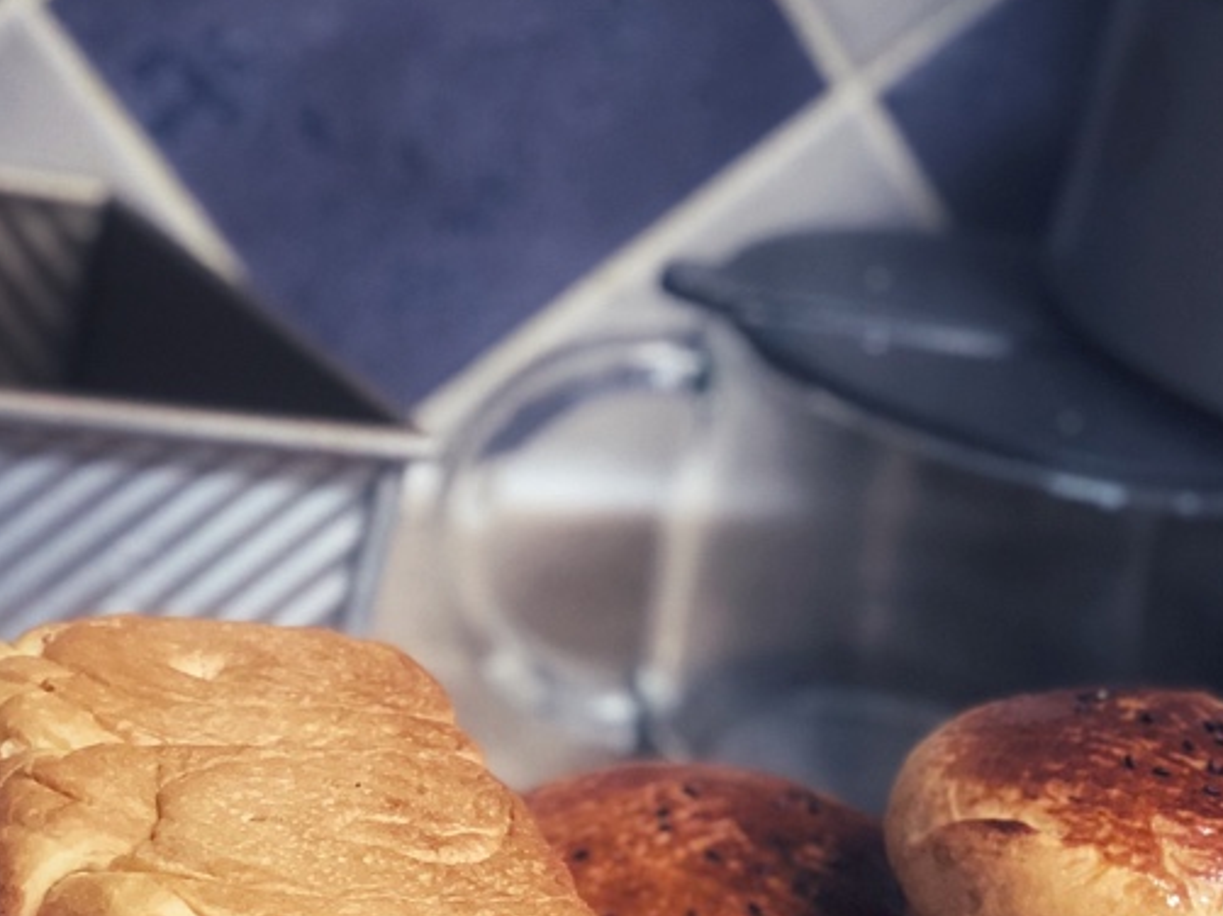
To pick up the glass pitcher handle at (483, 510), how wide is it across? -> 5.6 cm
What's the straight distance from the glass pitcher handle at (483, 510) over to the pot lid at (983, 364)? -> 11.3 cm
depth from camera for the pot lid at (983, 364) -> 92.8 cm
